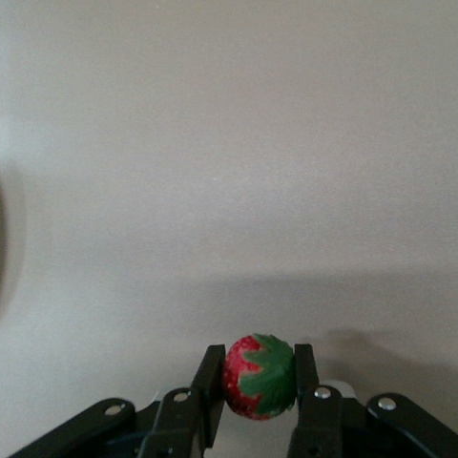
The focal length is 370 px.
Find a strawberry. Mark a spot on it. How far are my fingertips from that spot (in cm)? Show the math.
Where the fingertips would meet: at (260, 364), depth ~ 16.4 cm
Strawberry: at (260, 377), depth ~ 13.8 cm
Forward = object depth - fingertip depth = 13.8 - 16.4 = -2.6 cm
Right of the fingertips ~ 0.2 cm
Down from the fingertips ~ -0.5 cm
Distance = sqrt(forward**2 + right**2 + down**2) = sqrt((-2.6)**2 + 0.2**2 + (-0.5)**2) = 2.7 cm
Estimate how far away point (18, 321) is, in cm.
31.0
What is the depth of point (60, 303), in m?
0.284
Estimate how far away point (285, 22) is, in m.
0.201
